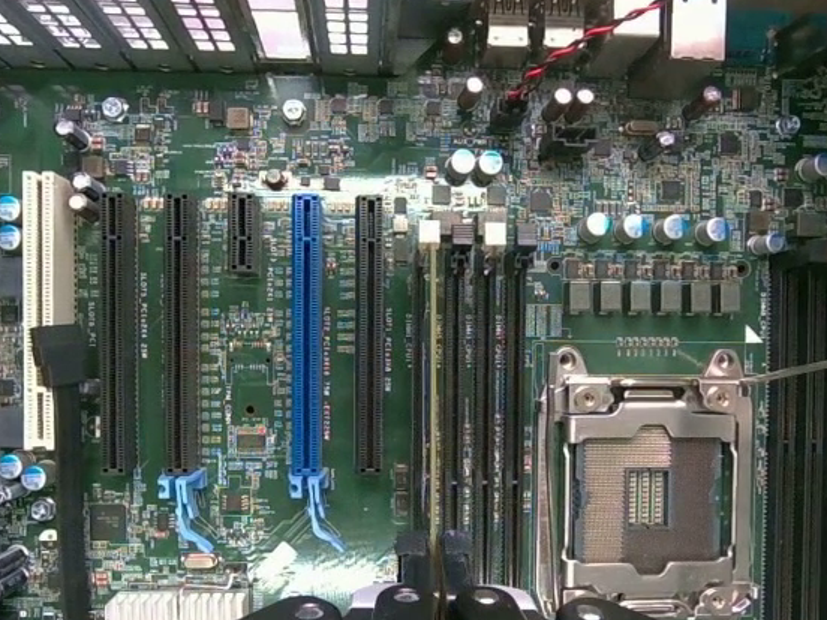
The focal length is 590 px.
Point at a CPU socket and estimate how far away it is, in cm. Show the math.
Pixel: (644, 457)
Endpoints: (537, 494), (751, 494)
Size in pixels = 751 - 537 = 214 px
Real size ≈ 7.6 cm
Distance = focal length * real size / size in pixels = 590 * 7.6 / 214 = 21.0 cm
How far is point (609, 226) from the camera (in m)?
0.20
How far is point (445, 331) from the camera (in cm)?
19.8
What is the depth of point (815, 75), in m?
0.21
